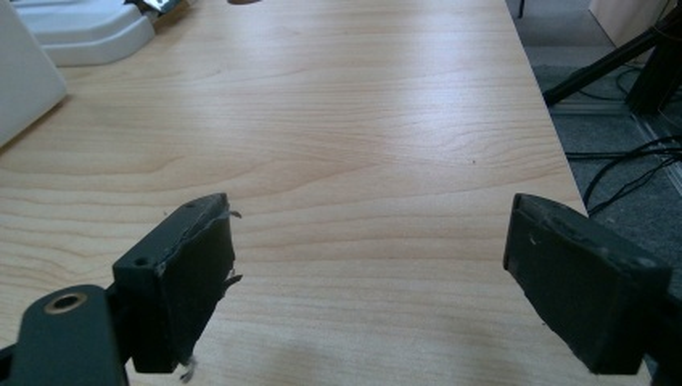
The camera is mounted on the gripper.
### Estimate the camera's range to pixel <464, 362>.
107mm

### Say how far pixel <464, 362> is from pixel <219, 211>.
85mm

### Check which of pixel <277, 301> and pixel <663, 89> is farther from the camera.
Pixel <663, 89>

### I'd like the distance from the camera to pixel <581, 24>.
1726mm

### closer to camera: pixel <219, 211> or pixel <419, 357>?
Pixel <219, 211>

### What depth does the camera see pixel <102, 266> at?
148mm

